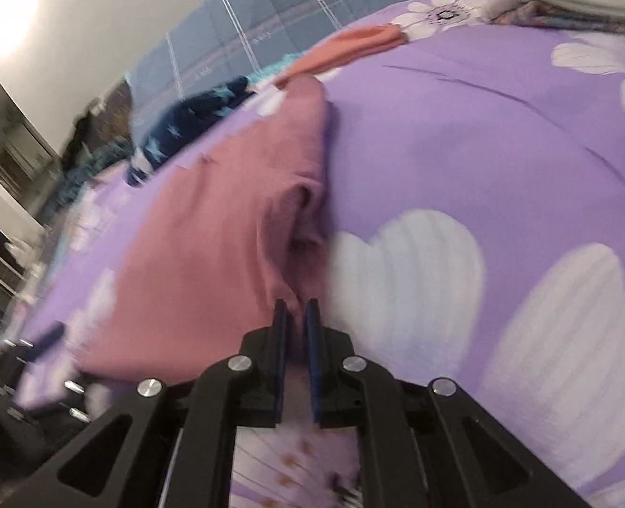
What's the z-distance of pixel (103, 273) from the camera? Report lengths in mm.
approx. 342 millimeters
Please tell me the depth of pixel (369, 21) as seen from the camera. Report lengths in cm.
approx. 49.3 centimeters
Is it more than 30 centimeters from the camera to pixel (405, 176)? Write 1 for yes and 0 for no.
0
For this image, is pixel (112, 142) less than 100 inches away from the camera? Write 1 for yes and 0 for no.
1
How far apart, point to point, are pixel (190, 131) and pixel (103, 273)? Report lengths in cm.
approx. 26.8 centimeters
